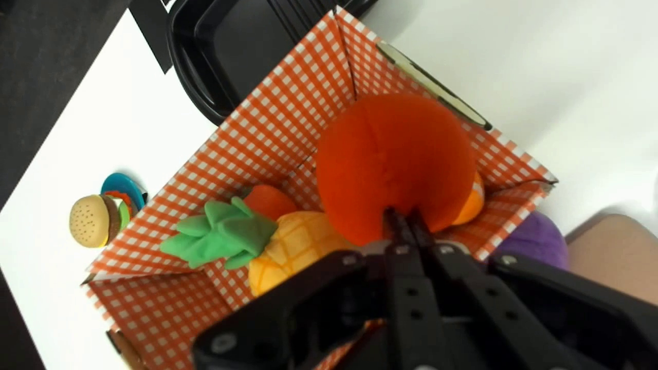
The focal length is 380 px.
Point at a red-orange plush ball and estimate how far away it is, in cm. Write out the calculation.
Position in the image: (396, 160)
Edges: (317, 179), (471, 150)
Size in pixels = √((471 − 317)² + (179 − 150)²) = 157 px
Actual size ≈ 7.2 cm
Distance = focal length × actual size ÷ size in pixels = 380 × 7.2 ÷ 157 = 17.4 cm
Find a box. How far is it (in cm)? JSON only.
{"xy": [161, 301], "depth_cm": 29.6}
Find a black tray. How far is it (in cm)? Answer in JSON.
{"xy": [232, 36], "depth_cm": 40.3}
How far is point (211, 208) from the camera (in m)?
0.252
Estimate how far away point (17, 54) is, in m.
1.923
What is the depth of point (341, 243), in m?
0.244
